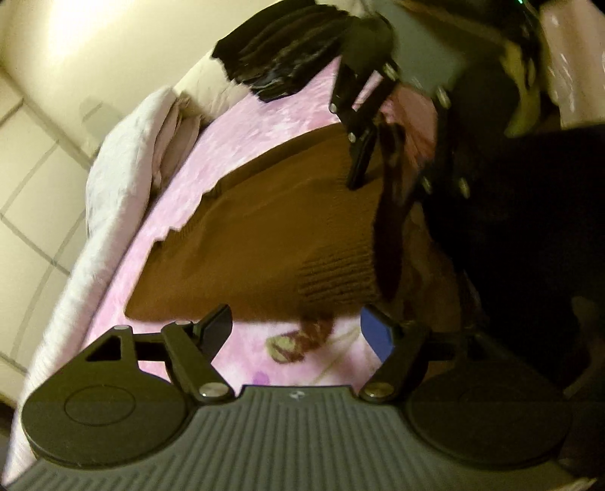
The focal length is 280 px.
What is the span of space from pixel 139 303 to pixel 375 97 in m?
0.46

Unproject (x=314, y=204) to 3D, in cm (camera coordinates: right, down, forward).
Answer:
(1.5, -3.3, 26.0)

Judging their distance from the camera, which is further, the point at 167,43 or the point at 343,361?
the point at 167,43

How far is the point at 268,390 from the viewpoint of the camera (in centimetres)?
6.2

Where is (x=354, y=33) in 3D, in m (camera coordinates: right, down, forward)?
(0.050, -0.187, 0.200)

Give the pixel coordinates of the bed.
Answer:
(264, 124)

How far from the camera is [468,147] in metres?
0.18

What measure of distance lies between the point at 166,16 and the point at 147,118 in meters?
0.63

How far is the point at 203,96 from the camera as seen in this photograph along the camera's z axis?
3.684 feet

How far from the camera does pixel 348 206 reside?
23.0 cm

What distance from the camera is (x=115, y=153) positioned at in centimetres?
98.5

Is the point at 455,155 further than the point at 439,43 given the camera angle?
Yes

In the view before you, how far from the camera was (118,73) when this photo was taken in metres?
1.21

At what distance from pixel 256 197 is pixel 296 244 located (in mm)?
133

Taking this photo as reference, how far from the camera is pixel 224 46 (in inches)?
22.52

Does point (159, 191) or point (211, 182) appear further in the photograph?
point (159, 191)

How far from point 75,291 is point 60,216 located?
1.38 meters

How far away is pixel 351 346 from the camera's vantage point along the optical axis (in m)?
0.16
